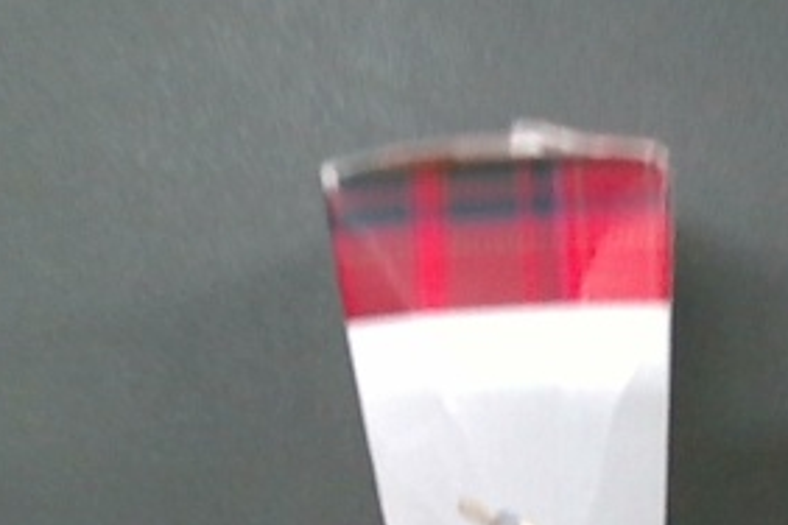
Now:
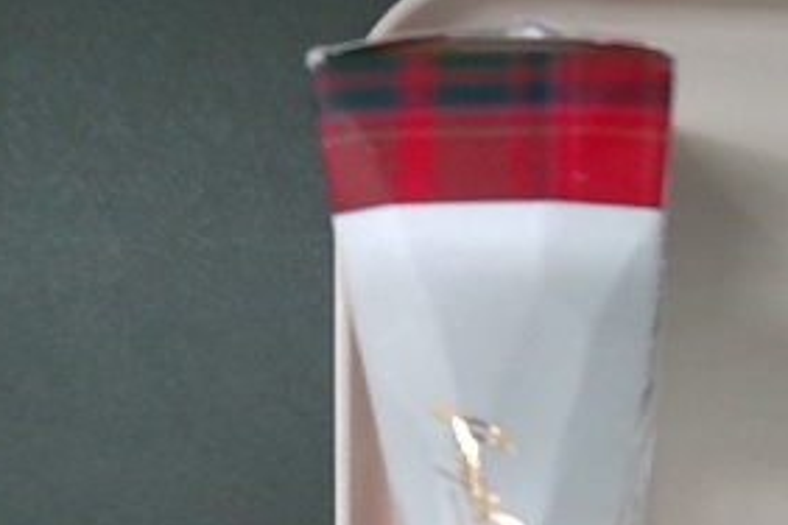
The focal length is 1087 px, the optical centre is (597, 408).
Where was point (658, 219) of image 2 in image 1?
moved
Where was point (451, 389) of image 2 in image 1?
moved
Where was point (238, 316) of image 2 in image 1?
out of view
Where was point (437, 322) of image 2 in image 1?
moved
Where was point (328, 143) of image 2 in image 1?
moved
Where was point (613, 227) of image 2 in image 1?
moved
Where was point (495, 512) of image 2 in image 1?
moved
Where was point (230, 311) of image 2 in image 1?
out of view
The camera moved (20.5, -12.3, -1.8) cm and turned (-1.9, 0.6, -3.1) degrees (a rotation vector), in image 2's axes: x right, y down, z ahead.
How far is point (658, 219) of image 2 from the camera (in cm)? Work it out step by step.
Match in image 1: it moved, so can't triangulate
Depth by eye ≈ 13.2 cm
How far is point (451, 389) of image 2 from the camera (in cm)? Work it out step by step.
Match in image 1: it moved, so can't triangulate
Depth by eye ≈ 12.6 cm
